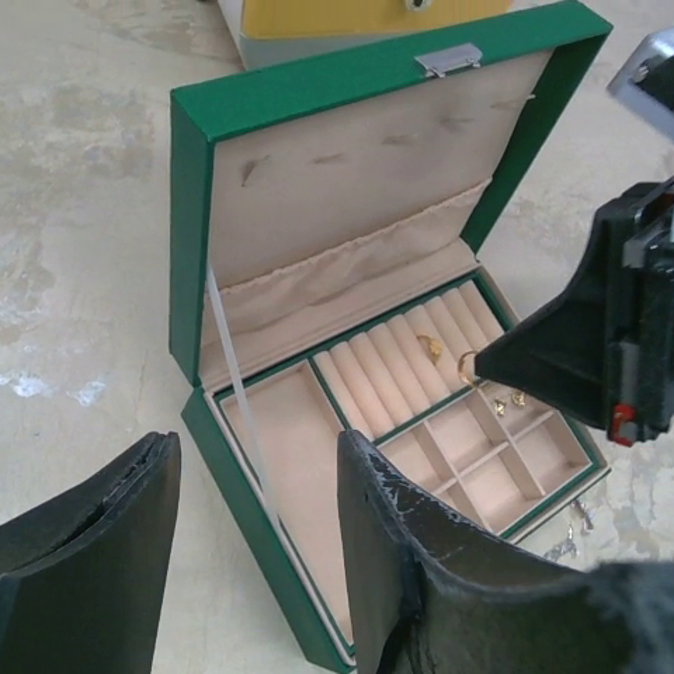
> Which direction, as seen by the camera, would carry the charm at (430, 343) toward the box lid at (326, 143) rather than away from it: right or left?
left
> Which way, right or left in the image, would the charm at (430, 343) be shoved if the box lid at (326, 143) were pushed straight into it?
right
